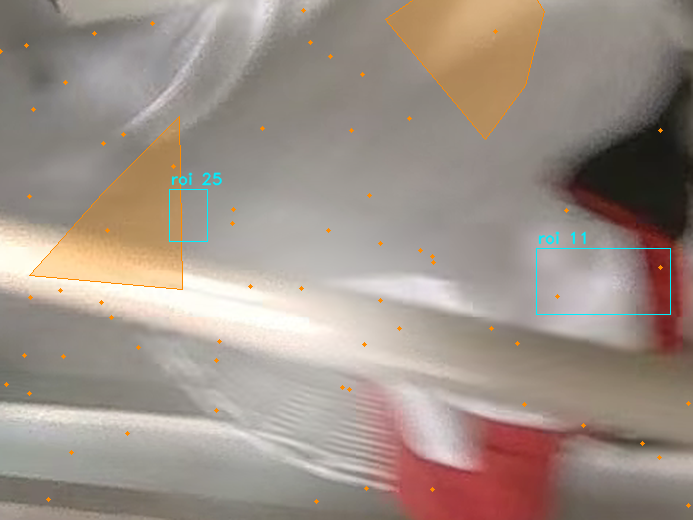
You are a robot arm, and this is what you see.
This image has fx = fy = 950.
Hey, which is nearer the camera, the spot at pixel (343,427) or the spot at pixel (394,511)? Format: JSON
{"value": "spot at pixel (343,427)"}
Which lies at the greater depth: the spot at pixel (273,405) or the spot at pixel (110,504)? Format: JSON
{"value": "spot at pixel (110,504)"}
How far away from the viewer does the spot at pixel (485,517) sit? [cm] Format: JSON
{"value_cm": 54.6}
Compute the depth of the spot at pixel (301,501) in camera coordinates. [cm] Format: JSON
{"value_cm": 76.1}
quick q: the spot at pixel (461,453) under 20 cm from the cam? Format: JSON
{"value": false}
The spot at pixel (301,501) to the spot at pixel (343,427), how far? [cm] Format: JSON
{"value_cm": 15.5}
